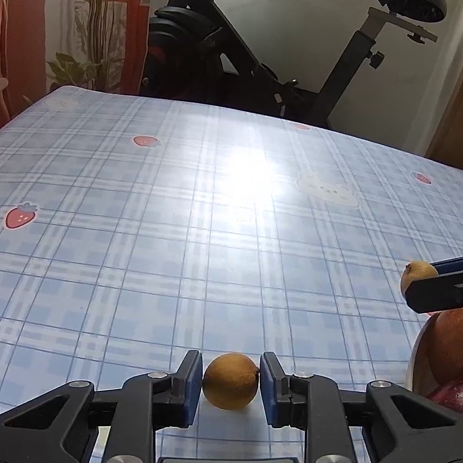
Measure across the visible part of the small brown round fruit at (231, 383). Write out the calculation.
True size: about 2.3 cm
Edge pixels: (231, 352), (231, 410)
Size in pixels = 410 - 352 = 58 px
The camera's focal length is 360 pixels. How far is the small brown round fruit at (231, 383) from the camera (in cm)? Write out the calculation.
Depth = focal length * true size / size in pixels = 360 * 2.3 / 58 = 14.3 cm
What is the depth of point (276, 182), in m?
0.321
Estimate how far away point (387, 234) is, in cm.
29.6
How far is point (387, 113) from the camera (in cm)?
107.3
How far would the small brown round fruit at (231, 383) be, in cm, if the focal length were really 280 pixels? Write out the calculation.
Depth = focal length * true size / size in pixels = 280 * 2.3 / 58 = 11.1 cm
